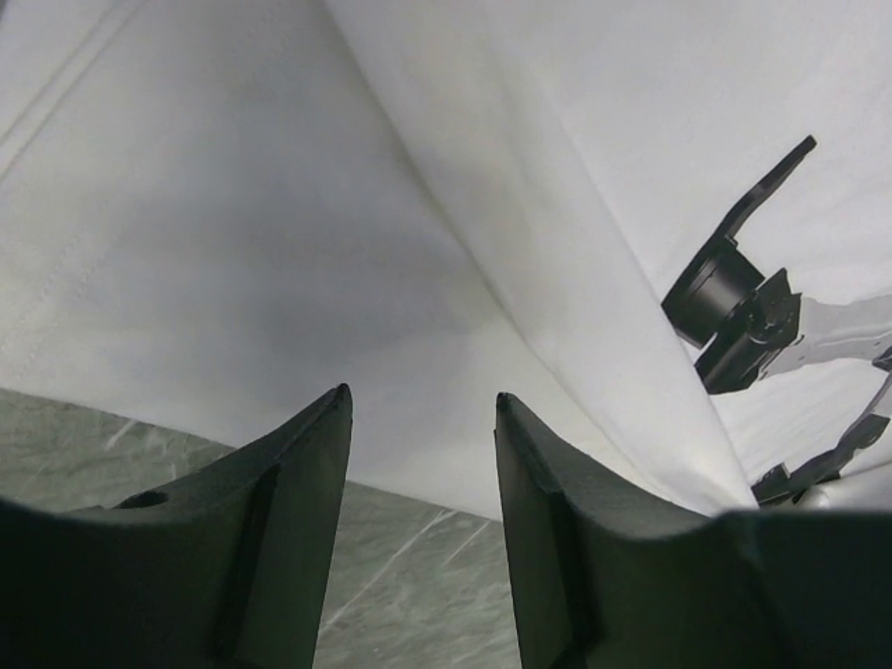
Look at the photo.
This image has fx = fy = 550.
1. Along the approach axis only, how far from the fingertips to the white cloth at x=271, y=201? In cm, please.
roughly 3.1 centimeters
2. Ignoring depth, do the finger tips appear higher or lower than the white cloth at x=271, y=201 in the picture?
lower
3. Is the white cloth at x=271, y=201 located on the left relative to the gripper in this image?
yes
